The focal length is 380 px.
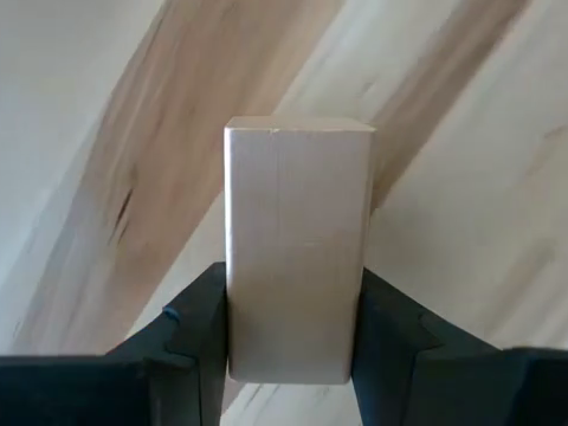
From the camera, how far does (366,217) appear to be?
0.268 ft

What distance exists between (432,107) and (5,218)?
0.458 feet

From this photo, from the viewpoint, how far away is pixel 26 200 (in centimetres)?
11.6

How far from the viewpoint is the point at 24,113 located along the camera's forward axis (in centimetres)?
11.2

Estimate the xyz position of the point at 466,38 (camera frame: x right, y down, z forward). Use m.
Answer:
(0.053, -0.051, 0.117)

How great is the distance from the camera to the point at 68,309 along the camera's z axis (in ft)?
0.404

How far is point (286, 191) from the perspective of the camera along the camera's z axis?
7.8 centimetres

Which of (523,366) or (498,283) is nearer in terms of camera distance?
(523,366)

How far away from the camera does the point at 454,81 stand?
119 mm

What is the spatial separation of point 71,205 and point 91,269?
22mm

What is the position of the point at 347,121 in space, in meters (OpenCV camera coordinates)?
(0.016, -0.023, 0.099)

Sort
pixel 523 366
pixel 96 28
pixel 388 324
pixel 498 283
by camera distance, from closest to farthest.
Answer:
pixel 523 366 < pixel 388 324 < pixel 96 28 < pixel 498 283

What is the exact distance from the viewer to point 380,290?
89mm

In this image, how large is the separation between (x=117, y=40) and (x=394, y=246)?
106mm

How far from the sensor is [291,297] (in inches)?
3.32

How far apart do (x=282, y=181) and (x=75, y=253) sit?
0.083m

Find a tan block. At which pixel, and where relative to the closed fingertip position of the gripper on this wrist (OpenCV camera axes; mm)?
(297,247), offset (2, -13, -28)

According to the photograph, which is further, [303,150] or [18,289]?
[18,289]
